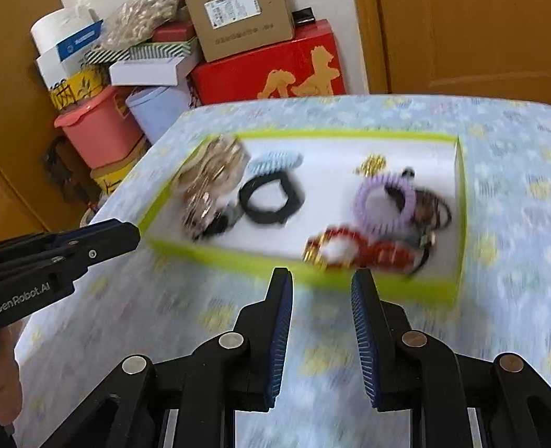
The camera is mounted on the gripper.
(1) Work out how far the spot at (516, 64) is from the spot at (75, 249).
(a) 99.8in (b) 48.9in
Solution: (b) 48.9in
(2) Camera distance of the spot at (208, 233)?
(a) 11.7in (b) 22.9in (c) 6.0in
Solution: (a) 11.7in
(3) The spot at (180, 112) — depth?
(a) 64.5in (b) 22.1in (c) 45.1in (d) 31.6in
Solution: (d) 31.6in
